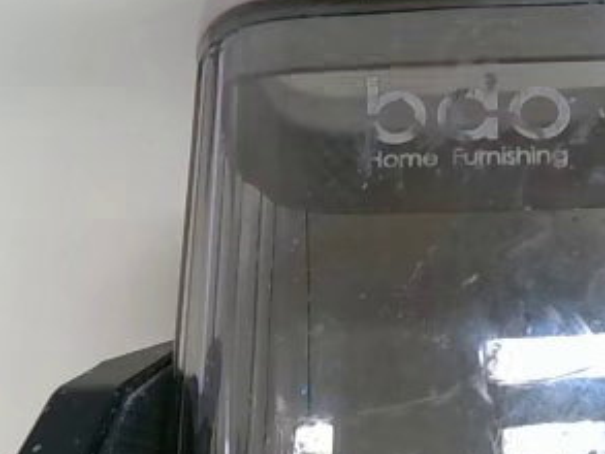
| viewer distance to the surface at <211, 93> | 10 centimeters |
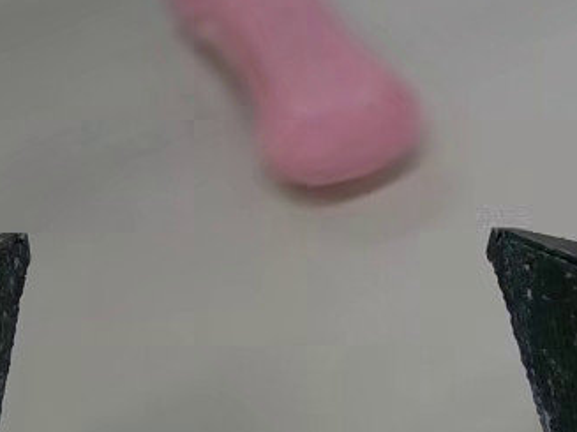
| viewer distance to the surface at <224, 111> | 23 centimeters |
